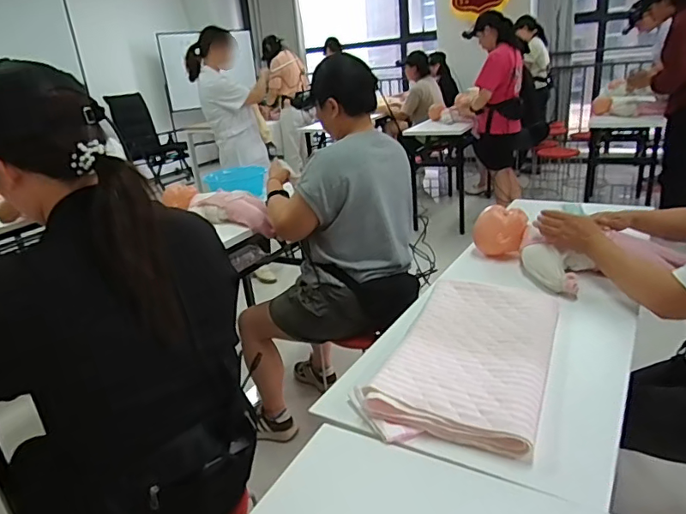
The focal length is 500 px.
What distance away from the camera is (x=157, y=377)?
28.99 inches

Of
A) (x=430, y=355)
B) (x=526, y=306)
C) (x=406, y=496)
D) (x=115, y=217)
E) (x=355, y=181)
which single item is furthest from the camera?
(x=355, y=181)

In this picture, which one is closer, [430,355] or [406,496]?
[406,496]

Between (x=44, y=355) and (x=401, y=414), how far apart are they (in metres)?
0.511

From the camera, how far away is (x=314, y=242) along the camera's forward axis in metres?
1.468

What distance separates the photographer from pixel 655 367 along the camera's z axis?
1218 millimetres

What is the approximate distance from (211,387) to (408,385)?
0.320 m

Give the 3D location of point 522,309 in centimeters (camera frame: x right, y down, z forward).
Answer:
(32.3, 9.5, 89.1)

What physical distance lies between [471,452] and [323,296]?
859 millimetres

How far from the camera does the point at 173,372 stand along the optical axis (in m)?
0.745

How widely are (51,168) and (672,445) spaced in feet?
3.981

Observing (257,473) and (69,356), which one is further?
(257,473)

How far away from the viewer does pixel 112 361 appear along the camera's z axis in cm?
72.5

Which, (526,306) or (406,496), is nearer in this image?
(406,496)

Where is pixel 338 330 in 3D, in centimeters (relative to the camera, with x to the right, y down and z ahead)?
(-1.4, 21.3, 143.9)

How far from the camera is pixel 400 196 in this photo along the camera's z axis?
1.477 m

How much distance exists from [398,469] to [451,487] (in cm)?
6.7

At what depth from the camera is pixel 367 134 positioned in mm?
1404

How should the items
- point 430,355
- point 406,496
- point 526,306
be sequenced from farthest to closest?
1. point 526,306
2. point 430,355
3. point 406,496

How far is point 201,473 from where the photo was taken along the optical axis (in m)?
0.766

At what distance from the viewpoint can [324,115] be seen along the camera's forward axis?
1.423 metres

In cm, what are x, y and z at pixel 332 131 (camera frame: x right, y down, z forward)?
(-3.1, -36.2, 142.8)

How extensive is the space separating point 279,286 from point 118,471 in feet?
7.287
